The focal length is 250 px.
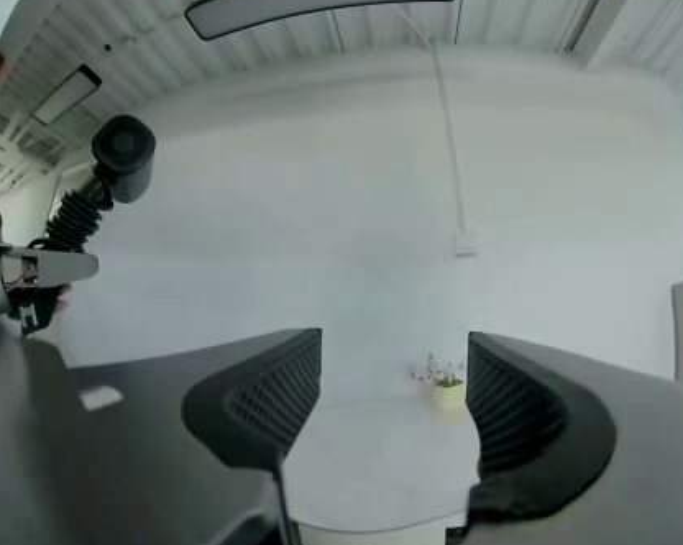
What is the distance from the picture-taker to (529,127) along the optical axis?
828mm

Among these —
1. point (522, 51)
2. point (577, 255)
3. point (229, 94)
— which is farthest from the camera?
point (229, 94)

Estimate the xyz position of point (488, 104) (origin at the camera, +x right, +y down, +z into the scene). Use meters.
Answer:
(0.715, -0.814, 0.890)

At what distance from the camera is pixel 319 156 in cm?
109.9

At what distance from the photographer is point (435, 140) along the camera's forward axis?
0.95 m

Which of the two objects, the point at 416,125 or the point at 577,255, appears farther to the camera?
the point at 416,125

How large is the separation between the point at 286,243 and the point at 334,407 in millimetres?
702

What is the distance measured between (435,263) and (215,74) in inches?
77.50

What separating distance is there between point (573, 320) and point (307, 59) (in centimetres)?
200.2

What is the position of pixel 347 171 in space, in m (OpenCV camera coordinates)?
(0.016, -0.450, 1.054)

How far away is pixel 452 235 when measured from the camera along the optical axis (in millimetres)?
911

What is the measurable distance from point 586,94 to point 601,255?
3.211ft

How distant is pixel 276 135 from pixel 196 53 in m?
0.99

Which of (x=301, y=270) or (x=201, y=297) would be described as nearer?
(x=301, y=270)

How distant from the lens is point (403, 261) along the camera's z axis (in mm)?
958

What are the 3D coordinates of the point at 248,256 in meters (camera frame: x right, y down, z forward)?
(-0.426, -0.061, 1.146)

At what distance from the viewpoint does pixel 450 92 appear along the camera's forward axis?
0.95 m

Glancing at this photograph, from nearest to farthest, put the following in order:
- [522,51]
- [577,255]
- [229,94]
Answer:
[577,255] → [522,51] → [229,94]

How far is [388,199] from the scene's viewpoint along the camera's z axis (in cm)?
99.3

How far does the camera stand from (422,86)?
990 millimetres

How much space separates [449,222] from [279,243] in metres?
0.73

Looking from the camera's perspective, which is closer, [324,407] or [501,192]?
[501,192]

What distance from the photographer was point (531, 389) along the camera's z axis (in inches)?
2.46
